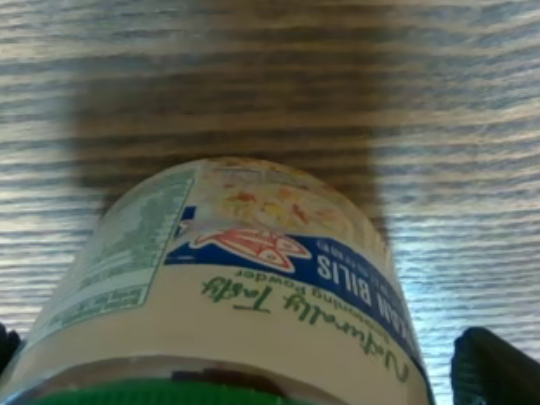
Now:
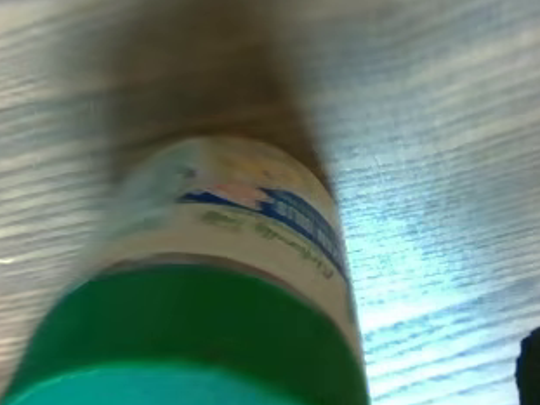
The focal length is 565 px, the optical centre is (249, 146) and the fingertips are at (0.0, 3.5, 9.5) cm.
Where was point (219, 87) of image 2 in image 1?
[248, 80]
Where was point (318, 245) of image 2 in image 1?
[382, 324]
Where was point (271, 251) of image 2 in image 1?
[312, 344]
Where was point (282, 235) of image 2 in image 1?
[328, 313]
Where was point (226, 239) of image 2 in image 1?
[241, 327]
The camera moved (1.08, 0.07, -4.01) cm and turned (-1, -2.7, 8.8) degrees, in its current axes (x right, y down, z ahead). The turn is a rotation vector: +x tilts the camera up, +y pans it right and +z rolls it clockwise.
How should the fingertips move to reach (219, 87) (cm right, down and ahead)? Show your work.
In image 1: (248, 80)
Lens distortion: small
With the camera's turn undone = (248, 80) rotated by (1, 2.7, -8.8) degrees = (264, 69)
Shift in x = 264 - 219 = 45 px
Pixels from centre = 264 - 249 = 15 px
Depth = (focal length · move right - pixels from centre · move ahead) / shift = (565 · 1.08 - 15 · (-4.01)) / 45 = (610.2 - (-60.15)) / 45 = 670.35 / 45 = 14.9 cm
Right of the camera = (x - centre x) · depth / focal length = (219 - 249) · 14.9 / 565 = -0.8 cm
Down from the camera = (y - centre y) · depth / focal length = (87 - 146) · 14.9 / 565 = -1.6 cm
From the fingertips = (right, down, depth) - fingertips = (-0.8, -1.6, 14.9) - (0.0, 3.5, 9.5) = (-0.8, -5.1, 5.4) cm
If I closed now, would that point be between the fingertips? no
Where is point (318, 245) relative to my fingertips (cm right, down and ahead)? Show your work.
In image 1: (382, 324)
Lens distortion: small
With the camera's turn undone = (382, 324) rotated by (1, 2.7, -8.8) degrees = (435, 291)
Shift in x = 435 - 318 = 117 px
Pixels from centre = 435 - 249 = 186 px
Depth = (focal length · move right - pixels from centre · move ahead) / shift = (565 · 1.08 - 186 · (-4.01)) / 117 = (610.2 - (-745.86)) / 117 = 1356.06 / 117 = 11.6 cm
Right of the camera = (x - centre x) · depth / focal length = (318 - 249) · 11.6 / 565 = 1.4 cm
Down from the camera = (y - centre y) · depth / focal length = (245 - 146) · 11.6 / 565 = 2.0 cm
From the fingertips = (right, down, depth) - fingertips = (1.4, 2.0, 11.6) - (0.0, 3.5, 9.5) = (1.4, -1.5, 2.1) cm
If I closed now, would that point be between the fingertips? no
